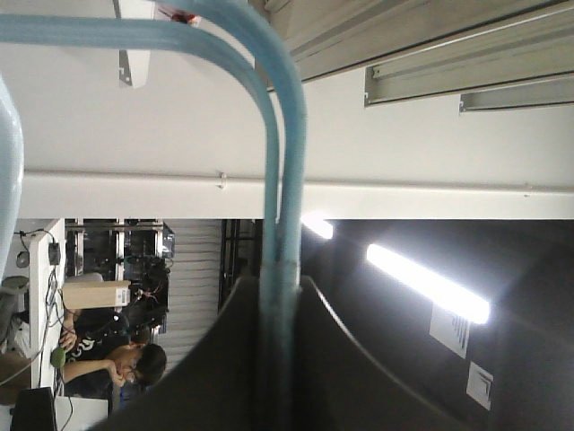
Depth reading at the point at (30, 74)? approximately 40.6 in
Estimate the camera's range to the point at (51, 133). approximately 41.8 in
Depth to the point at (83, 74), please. approximately 42.0 in
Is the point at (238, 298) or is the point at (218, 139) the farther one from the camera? the point at (218, 139)
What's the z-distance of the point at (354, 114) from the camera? approximately 50.0 in
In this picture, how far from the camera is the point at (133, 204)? approximately 44.7 in
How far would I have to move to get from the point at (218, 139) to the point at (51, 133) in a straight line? approximately 15.7 in
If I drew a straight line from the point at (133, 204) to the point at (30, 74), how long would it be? approximately 14.9 in
